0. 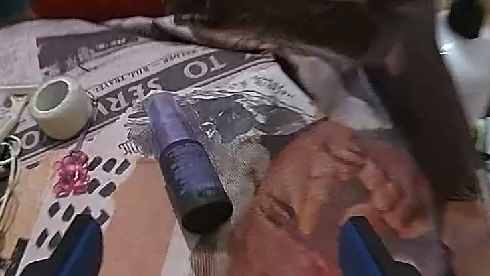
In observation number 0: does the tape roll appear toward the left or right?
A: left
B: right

A

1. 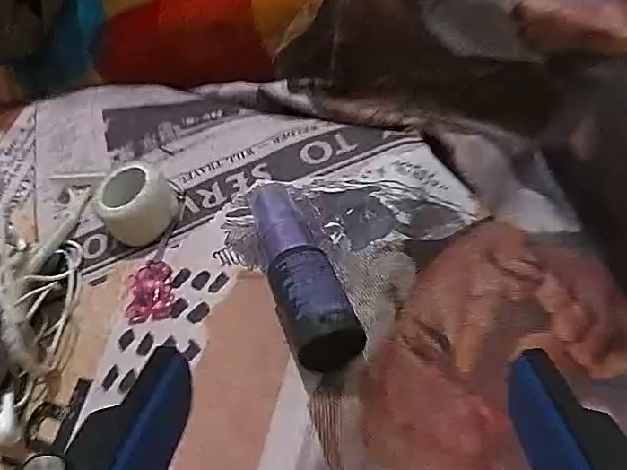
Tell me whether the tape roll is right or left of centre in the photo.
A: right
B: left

B

